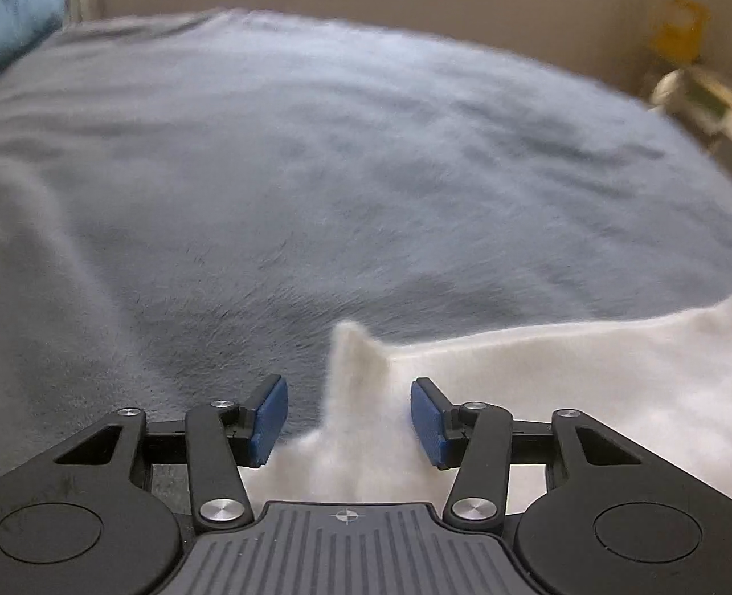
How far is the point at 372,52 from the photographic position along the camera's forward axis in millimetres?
585

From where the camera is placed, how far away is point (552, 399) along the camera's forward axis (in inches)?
7.13

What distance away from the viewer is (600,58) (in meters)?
1.358

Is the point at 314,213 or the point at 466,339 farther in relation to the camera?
the point at 314,213

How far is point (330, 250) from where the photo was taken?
0.836 feet

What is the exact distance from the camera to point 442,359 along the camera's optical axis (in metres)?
0.191

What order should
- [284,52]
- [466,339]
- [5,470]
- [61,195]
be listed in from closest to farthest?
[5,470] < [466,339] < [61,195] < [284,52]

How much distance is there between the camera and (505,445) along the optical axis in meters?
0.086

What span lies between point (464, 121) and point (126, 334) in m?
0.406

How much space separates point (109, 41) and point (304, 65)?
1.176 ft

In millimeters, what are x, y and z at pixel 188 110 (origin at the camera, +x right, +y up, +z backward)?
(-168, 179, -355)

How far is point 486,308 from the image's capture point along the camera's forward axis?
24.3 centimetres

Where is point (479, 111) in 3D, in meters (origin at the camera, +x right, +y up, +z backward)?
(0.141, 0.226, -0.476)

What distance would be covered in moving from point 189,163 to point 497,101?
42.8 cm

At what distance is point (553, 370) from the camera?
19.8cm

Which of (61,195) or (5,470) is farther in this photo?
(61,195)

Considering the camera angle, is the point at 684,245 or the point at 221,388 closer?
the point at 221,388

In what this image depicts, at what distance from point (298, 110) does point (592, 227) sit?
298mm

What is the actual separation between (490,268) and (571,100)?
58.4cm

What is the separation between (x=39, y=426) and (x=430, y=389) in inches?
6.70

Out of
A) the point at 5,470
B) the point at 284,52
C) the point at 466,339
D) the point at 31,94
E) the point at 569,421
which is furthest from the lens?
the point at 284,52

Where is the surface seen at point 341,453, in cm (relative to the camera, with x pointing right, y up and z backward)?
(-0.8, -5.4, -14.2)

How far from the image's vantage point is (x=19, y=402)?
0.149 m
